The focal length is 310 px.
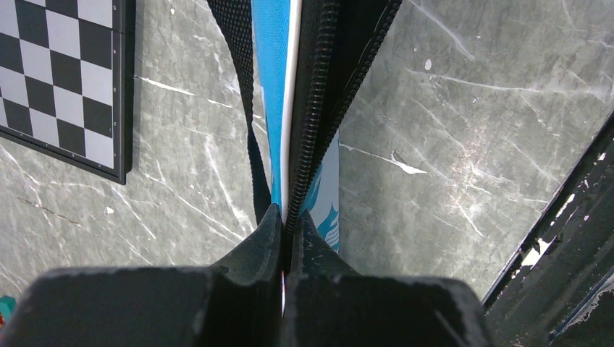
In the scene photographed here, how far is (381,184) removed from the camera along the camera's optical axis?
0.948 ft

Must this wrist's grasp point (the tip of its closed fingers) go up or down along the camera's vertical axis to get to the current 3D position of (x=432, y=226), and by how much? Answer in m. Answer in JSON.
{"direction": "down", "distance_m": 0.030}

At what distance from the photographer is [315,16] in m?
0.078

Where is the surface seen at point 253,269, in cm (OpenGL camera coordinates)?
(-1.3, -2.3, -7.8)

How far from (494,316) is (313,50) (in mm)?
340

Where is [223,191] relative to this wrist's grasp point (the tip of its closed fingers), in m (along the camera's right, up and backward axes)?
(-0.083, 0.000, -0.188)

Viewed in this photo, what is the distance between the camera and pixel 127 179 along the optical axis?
1.204 ft

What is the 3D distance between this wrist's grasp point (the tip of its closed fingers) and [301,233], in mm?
42

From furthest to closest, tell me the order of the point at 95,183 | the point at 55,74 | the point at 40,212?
the point at 40,212 > the point at 95,183 > the point at 55,74

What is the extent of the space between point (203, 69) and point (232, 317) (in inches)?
11.34

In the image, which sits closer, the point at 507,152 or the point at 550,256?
the point at 507,152

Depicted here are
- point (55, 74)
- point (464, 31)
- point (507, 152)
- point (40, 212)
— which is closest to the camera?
point (464, 31)

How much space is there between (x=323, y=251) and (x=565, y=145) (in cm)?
24.9

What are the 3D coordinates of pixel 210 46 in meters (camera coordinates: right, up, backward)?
(-0.087, 0.117, -0.283)

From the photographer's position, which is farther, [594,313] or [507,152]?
[594,313]

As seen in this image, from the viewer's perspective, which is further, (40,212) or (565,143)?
(40,212)

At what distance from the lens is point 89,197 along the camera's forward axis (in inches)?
15.58

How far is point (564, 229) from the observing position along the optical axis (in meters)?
0.261

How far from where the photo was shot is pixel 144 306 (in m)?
0.032

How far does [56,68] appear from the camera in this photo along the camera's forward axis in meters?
0.309

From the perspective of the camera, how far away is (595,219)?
0.251 meters

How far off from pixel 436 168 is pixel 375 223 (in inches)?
3.03

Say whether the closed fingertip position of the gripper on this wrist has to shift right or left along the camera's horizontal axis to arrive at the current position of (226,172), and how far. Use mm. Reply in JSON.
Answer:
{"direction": "left", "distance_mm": 77}

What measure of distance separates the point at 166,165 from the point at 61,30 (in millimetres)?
157

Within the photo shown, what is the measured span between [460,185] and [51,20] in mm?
404

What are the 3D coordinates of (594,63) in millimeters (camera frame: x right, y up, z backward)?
(201, 78, -216)

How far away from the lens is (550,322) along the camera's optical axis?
29.2 centimetres
